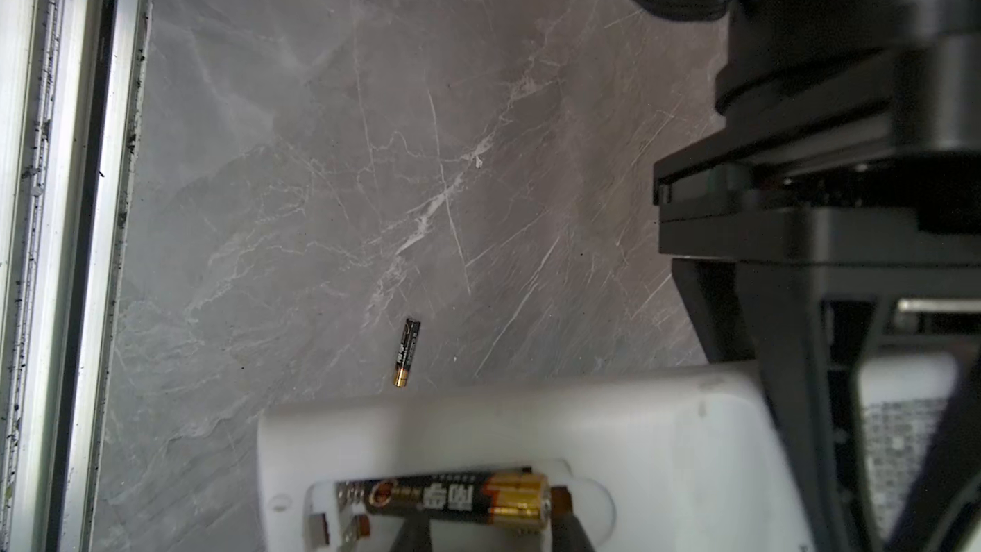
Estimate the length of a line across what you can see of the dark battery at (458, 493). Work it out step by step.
Actual span ≈ 4.5 cm
Opposite edges: (356, 483), (548, 502)
Span in the image = √((548 - 356)² + (502 - 483)²) = 193 px
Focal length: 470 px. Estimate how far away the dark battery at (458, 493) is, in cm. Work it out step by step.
Distance from the camera = focal length · actual span / span in the image = 470 · 4.5 / 193 = 11.0 cm
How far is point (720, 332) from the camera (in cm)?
13.2
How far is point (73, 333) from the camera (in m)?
0.240
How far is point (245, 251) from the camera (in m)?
0.271
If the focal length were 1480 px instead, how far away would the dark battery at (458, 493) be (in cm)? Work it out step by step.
Distance from the camera = focal length · actual span / span in the image = 1480 · 4.5 / 193 = 34.5 cm
